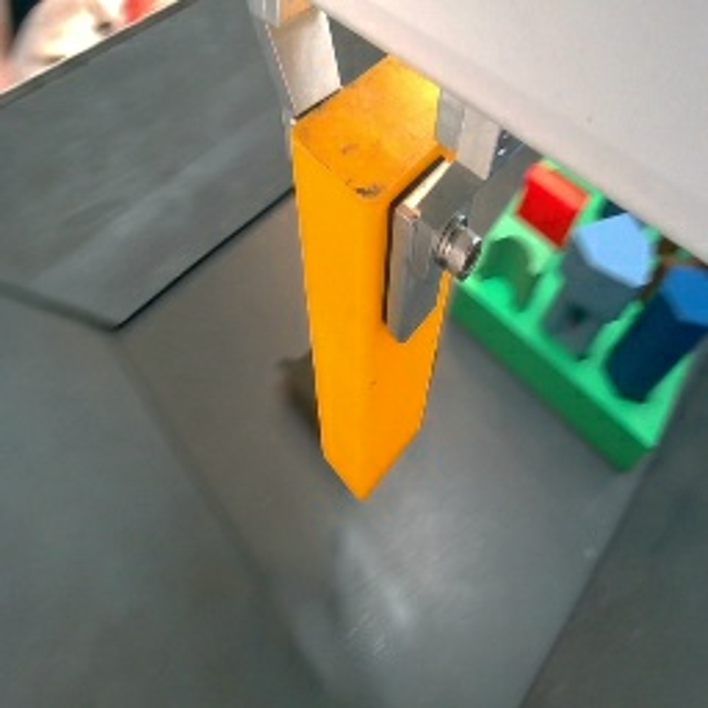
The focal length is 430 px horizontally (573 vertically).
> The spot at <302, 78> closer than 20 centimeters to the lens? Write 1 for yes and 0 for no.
1
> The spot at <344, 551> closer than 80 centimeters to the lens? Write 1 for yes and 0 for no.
1
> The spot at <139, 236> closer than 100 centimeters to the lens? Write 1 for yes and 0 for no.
1
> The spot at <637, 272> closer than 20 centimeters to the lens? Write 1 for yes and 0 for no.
0
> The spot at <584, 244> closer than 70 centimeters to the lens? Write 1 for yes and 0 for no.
1
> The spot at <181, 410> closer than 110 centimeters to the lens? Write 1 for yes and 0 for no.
1
